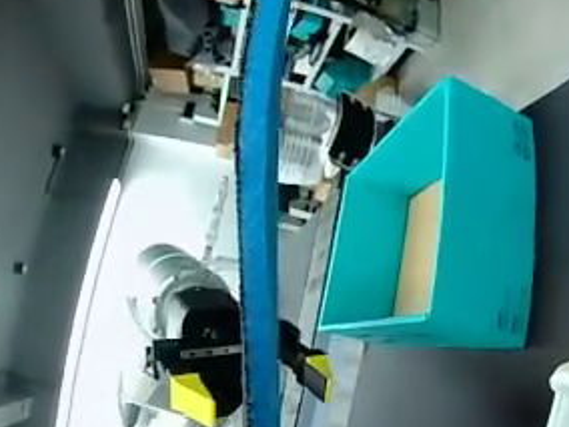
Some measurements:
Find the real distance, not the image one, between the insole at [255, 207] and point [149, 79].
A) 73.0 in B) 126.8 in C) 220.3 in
C)
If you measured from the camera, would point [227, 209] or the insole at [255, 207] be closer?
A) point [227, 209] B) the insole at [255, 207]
B)
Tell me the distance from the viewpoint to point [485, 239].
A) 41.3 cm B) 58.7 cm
A)
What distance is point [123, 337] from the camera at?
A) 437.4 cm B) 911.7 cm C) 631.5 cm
A)
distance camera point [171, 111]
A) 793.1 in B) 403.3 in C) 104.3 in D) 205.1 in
D)
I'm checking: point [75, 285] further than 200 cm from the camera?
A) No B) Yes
B)
